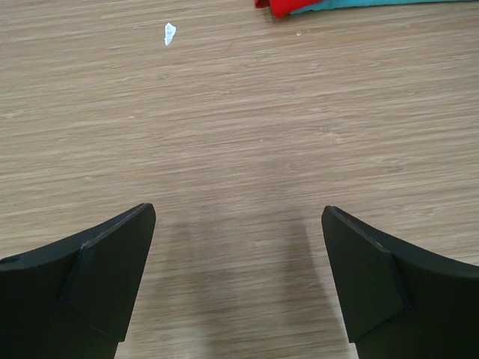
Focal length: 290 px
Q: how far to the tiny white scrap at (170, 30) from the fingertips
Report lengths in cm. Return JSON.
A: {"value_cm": 21}
